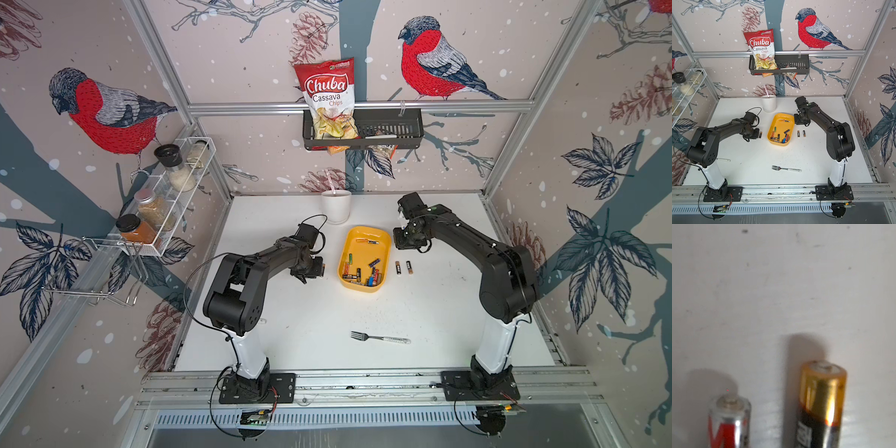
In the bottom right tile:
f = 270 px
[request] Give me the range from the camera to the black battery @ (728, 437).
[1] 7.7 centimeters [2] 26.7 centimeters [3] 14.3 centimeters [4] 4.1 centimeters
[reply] 1
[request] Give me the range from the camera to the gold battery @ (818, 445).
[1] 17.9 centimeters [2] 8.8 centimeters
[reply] 2
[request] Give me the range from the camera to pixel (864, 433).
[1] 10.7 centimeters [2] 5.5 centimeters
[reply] 1
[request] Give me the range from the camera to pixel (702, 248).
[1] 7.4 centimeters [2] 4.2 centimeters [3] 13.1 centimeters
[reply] 1
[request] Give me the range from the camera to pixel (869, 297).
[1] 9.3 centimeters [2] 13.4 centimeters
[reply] 1
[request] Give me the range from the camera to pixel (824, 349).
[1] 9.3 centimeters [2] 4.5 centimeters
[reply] 1
